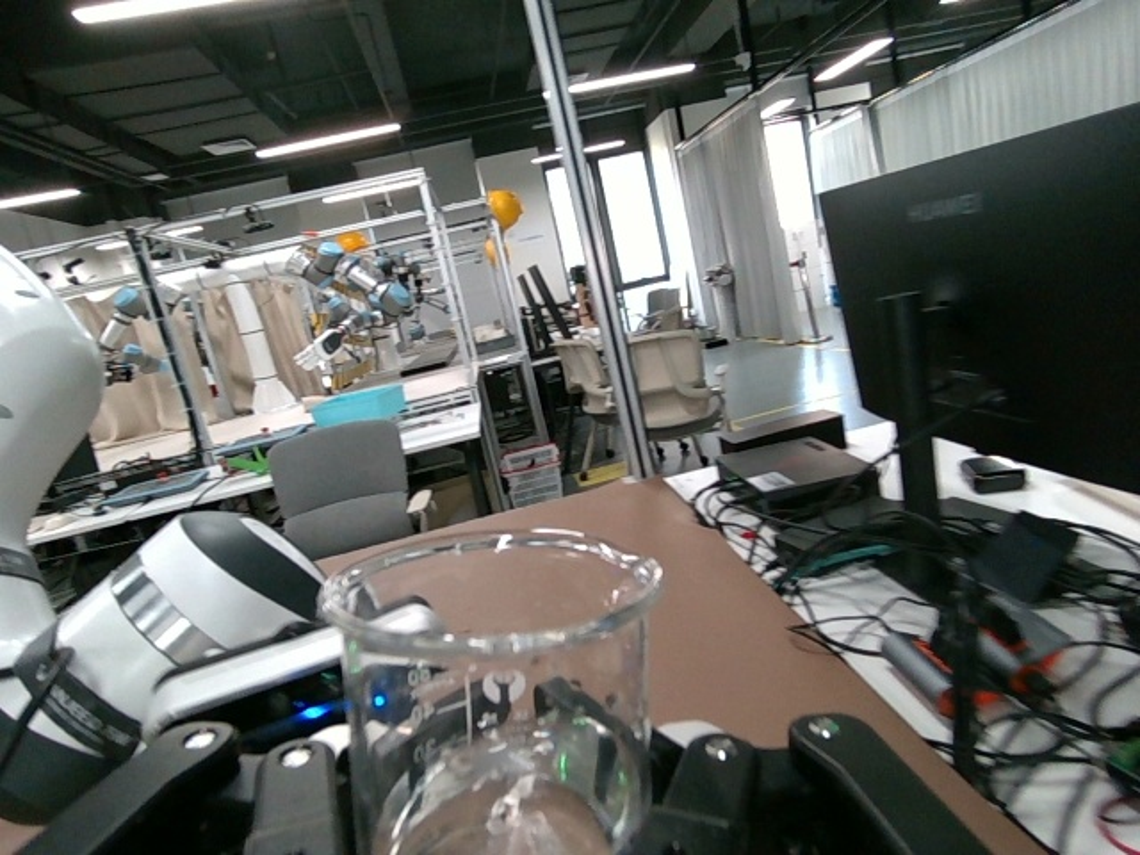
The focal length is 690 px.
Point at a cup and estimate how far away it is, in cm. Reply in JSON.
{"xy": [501, 722], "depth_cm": 9.2}
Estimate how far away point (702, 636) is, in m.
0.762
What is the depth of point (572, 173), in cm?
122.4
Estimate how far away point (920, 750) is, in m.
0.535
